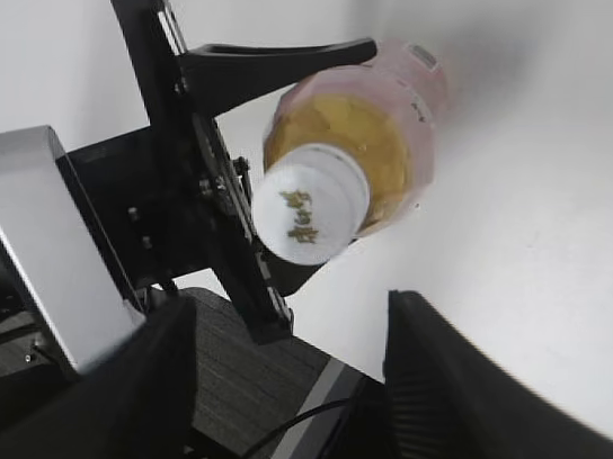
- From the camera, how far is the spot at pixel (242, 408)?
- 159.4 centimeters.
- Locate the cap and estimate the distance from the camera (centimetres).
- (309, 216), 16.7 centimeters
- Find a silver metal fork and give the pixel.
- Can't see any silver metal fork.
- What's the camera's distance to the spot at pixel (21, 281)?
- 16.9 centimeters.
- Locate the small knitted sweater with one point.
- Can't see any small knitted sweater.
